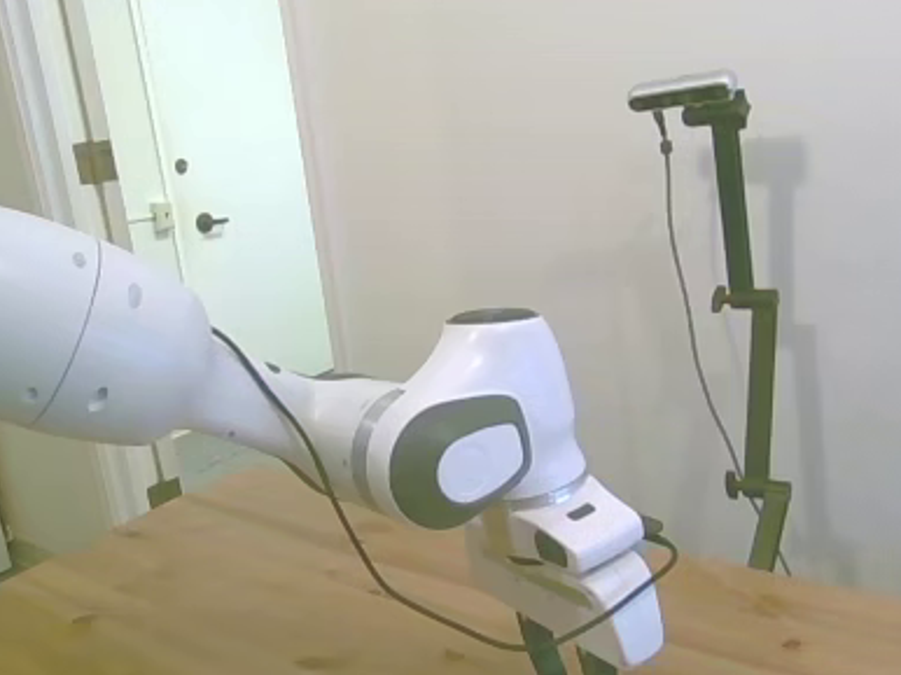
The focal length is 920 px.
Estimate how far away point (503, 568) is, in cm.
74.6
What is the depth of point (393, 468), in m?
0.59
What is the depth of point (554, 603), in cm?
69.0
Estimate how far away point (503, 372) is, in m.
0.63
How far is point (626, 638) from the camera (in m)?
0.62
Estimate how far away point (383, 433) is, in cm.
60.0
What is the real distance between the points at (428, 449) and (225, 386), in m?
0.15
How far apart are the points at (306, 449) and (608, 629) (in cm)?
24.6
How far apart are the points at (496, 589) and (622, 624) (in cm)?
16.4
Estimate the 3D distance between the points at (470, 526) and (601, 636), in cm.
15.9
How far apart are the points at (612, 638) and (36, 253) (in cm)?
44.6
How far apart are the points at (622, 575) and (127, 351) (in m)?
0.36
